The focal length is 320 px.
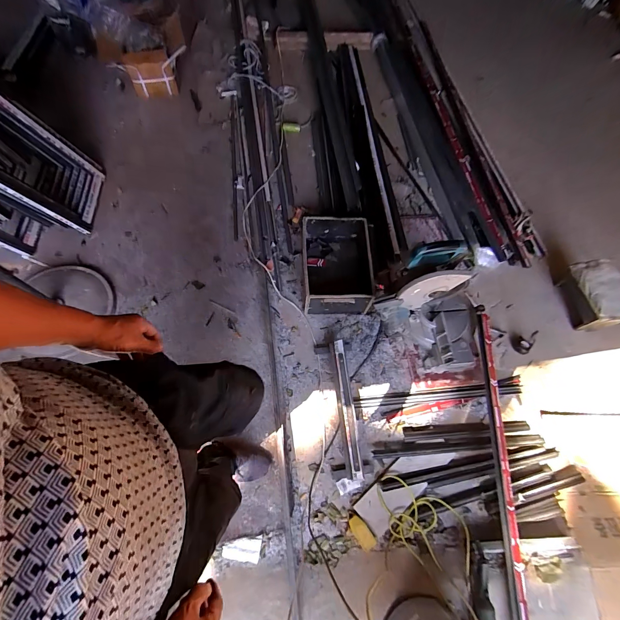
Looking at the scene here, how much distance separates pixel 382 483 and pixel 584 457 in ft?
2.537

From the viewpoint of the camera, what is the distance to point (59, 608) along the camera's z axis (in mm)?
199

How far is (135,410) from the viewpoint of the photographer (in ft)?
1.366

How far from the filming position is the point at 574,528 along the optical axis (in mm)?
1097

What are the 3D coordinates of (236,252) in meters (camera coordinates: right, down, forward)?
(-0.343, -0.270, 1.491)

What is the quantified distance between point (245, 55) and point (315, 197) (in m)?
0.902

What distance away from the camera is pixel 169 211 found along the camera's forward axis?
5.029 ft

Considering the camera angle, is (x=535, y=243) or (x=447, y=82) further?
(x=447, y=82)

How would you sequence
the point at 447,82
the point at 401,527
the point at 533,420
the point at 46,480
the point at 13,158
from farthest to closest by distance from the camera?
the point at 447,82, the point at 13,158, the point at 533,420, the point at 401,527, the point at 46,480

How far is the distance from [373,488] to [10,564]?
115.6 centimetres

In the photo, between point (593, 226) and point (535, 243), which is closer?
point (535, 243)

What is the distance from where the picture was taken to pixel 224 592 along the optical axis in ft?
3.334

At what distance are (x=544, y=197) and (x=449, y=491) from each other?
6.026 ft

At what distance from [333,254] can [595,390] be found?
1230mm

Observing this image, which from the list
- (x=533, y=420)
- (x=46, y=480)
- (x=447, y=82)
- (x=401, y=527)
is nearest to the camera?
(x=46, y=480)

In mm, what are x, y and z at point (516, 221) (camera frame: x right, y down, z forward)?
(1019, -439, 1574)

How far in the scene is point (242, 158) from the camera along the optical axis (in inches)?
69.20

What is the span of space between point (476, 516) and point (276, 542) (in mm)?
708

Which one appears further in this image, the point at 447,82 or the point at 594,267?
the point at 447,82

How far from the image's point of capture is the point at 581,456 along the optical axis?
3.933 feet

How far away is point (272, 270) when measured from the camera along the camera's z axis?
4.775 feet

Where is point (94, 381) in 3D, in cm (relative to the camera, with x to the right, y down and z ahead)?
(-27.8, 9.2, 41.1)

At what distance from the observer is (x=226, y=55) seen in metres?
1.724
